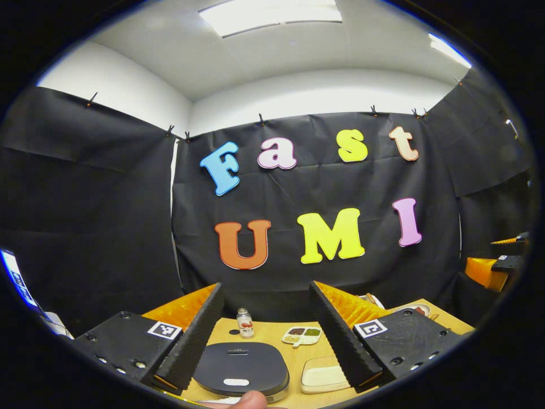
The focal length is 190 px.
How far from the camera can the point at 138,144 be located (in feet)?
2.528

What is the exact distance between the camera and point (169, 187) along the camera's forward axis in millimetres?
999

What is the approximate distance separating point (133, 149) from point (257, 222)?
2.779 feet

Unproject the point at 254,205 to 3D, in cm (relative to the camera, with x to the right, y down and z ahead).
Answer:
(-9.9, 0.5, 97.1)

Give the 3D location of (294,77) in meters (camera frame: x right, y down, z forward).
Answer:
(0.236, -1.476, 1.413)

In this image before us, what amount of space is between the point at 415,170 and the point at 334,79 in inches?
48.88

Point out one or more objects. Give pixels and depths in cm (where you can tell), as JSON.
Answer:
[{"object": "divided dish", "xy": [302, 336], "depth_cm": 52.1}, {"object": "dark grey rice cooker", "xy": [240, 366]}, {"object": "small bottle", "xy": [244, 322], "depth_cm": 52.4}]

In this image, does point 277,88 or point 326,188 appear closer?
point 326,188

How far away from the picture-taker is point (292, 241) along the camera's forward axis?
2.794ft

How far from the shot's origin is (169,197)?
99.2 centimetres

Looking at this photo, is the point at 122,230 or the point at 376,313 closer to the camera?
the point at 376,313

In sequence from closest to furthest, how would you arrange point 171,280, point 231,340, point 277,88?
point 231,340
point 171,280
point 277,88

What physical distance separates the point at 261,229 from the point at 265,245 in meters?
0.095

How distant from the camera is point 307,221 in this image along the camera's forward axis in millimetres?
871

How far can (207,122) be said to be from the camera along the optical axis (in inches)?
61.77

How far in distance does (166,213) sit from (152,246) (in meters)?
0.243

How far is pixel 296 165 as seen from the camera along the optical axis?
988mm

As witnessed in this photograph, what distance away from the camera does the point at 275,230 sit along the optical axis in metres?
0.896
